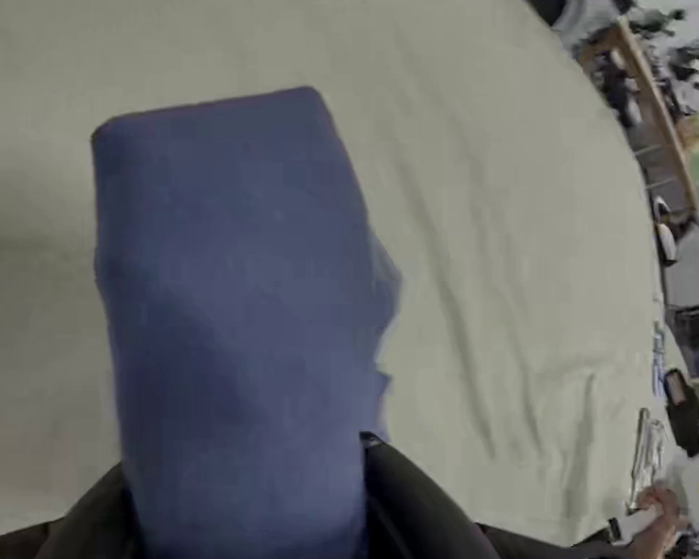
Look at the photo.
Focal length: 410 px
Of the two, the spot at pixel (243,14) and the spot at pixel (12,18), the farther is the spot at pixel (243,14).
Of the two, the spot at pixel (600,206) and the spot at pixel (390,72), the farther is the spot at pixel (600,206).
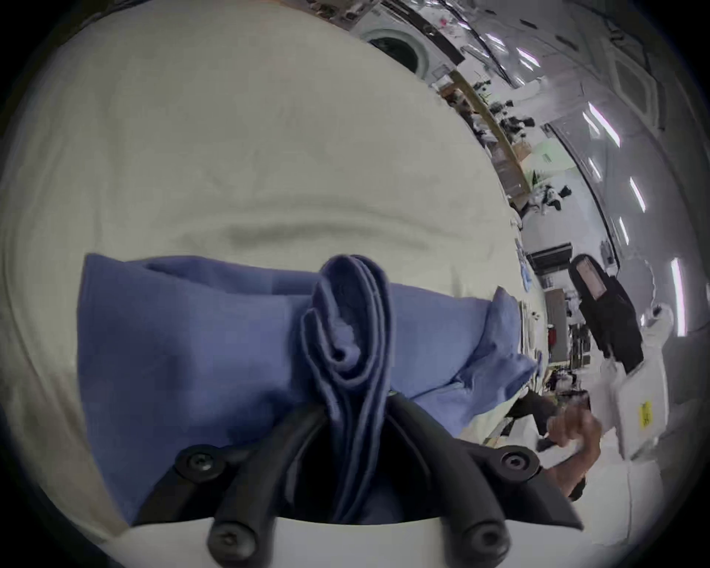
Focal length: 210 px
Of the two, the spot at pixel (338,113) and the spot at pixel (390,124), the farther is the spot at pixel (390,124).
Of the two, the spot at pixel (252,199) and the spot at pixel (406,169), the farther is the spot at pixel (406,169).
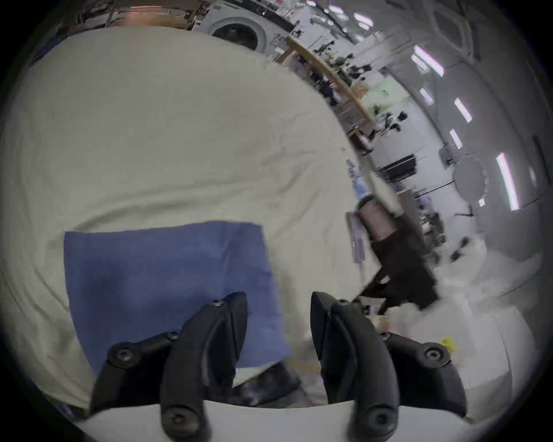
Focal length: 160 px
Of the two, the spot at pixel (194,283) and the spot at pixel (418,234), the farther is the spot at pixel (194,283).
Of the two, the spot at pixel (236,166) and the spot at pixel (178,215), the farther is the spot at pixel (236,166).
